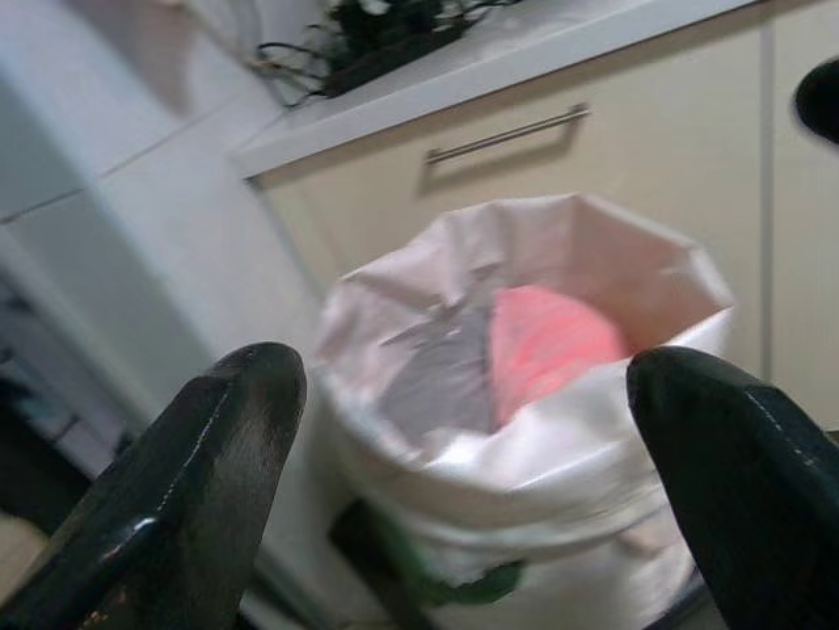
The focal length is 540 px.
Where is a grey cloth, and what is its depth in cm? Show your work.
Position in the image: (441, 390)
Opposite edges: (396, 377), (488, 373)
Apparent span = √((488 − 396)² + (377 − 373)²) = 92 px
Real span ≈ 10.5 cm
Depth = focal length × real span ÷ apparent span = 540 × 10.5 ÷ 92 = 61.6 cm
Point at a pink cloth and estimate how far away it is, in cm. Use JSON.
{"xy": [548, 337], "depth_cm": 56.9}
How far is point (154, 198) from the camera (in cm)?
54.0
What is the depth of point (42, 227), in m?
0.505
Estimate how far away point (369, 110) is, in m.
0.620
